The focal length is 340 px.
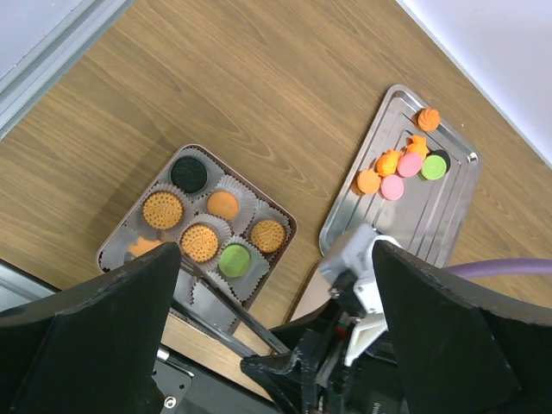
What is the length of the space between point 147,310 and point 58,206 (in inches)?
13.97

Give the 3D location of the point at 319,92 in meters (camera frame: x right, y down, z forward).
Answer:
(0.066, -0.189, 0.545)

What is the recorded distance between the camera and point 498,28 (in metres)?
0.596

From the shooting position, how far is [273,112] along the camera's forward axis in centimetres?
51.1

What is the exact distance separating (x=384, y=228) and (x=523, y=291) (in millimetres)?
382

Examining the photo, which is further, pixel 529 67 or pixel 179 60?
pixel 529 67

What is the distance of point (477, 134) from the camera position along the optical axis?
68.2cm

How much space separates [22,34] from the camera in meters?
0.396

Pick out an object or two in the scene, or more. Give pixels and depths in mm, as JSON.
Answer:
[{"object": "box", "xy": [287, 225], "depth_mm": 466}]

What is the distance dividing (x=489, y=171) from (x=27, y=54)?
801 millimetres

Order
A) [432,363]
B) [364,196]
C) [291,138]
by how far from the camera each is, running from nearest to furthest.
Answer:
[432,363] → [291,138] → [364,196]

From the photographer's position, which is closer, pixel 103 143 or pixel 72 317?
pixel 72 317

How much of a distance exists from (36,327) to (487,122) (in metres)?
0.821

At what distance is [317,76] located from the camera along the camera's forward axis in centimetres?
54.6

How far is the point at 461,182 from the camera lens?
64.8 centimetres

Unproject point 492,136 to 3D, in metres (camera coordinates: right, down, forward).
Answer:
(0.448, -0.153, 0.699)

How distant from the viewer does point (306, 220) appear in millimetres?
517

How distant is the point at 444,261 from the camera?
0.610 meters
